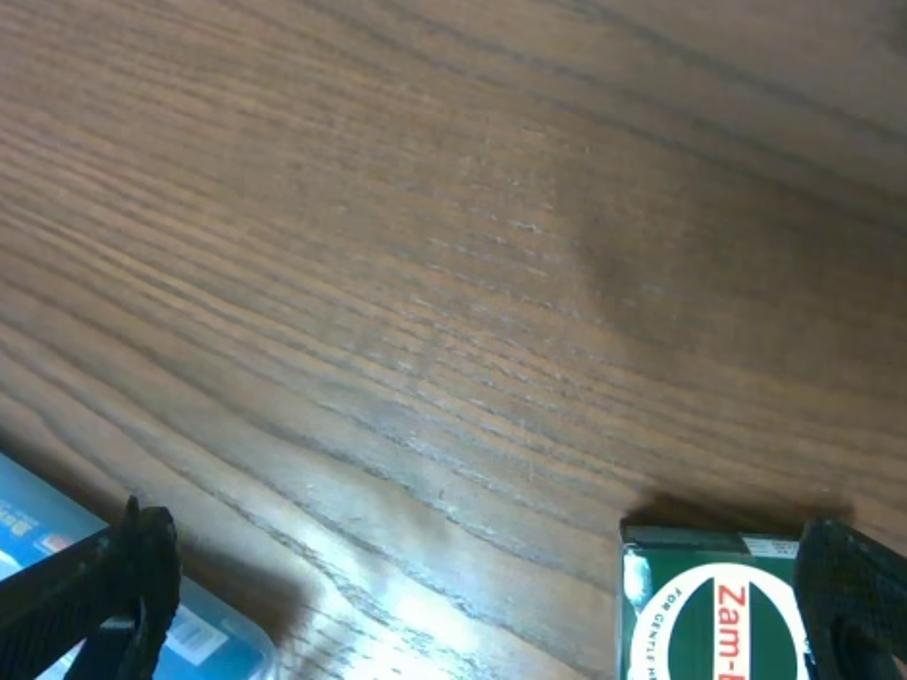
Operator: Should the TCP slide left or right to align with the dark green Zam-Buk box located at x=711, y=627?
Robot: Right!
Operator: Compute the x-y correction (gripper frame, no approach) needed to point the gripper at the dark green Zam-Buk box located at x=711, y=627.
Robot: Move 6.5 centimeters to the right and 8.1 centimeters down.
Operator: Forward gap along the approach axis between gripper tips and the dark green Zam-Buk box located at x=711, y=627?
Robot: 5.8 centimeters from the fingertips.
